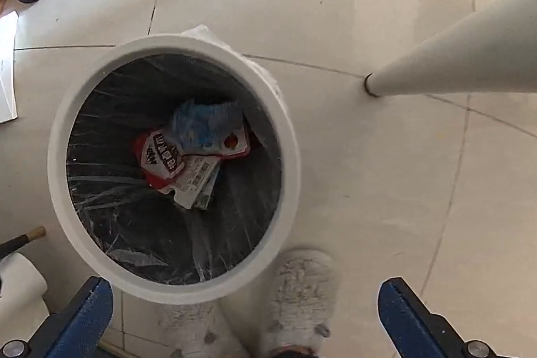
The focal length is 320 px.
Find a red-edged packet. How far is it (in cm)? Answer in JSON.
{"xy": [161, 160], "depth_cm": 39.9}
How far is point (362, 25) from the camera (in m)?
0.437
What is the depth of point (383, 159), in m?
0.467
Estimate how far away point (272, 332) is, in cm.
44.3
